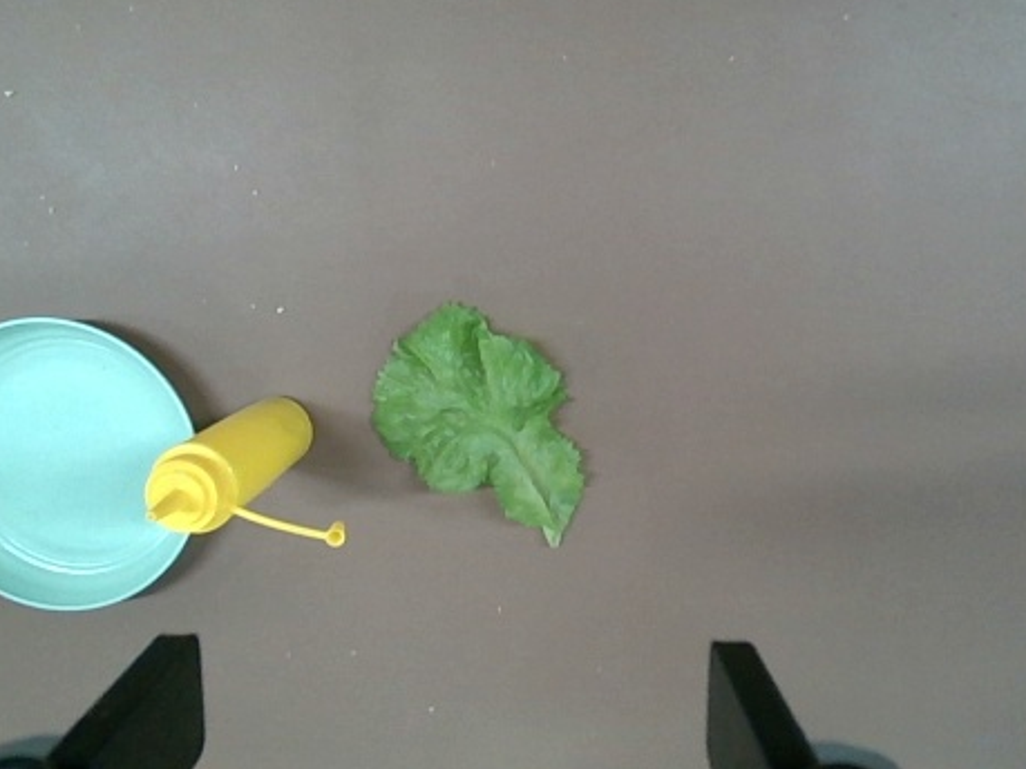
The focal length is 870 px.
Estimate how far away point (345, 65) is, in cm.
54.2
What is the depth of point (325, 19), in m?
0.539
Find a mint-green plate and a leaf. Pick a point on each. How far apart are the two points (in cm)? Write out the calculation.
Mint-green plate: pixel (39, 430), depth: about 58.0 cm
Leaf: pixel (466, 396), depth: about 55.6 cm
Gap across the image: about 29.1 cm
Depth gap = 58.0 - 55.6 = 2.4 cm
Straight-line distance = sqrt(gap across the image^2 + depth gap^2) = sqrt(29.1^2 + 2.4^2) = 29.2 cm
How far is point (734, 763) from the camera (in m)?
0.129
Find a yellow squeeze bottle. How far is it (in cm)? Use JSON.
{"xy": [204, 481], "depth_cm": 42.9}
